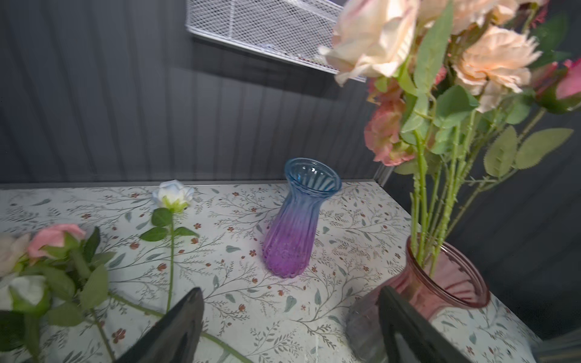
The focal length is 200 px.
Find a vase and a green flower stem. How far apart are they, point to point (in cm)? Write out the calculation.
Vase: pixel (313, 180), depth ≈ 38.7 cm
Green flower stem: pixel (101, 331), depth ≈ 28.9 cm
Gap across the image ≈ 37.1 cm
Depth gap = 38.7 - 28.9 = 9.8 cm
Distance = √(gap across the image² + depth gap²) = √(37.1² + 9.8²) = 38.4 cm
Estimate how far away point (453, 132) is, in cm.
22.1
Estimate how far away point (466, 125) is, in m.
0.213
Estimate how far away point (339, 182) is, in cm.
34.8
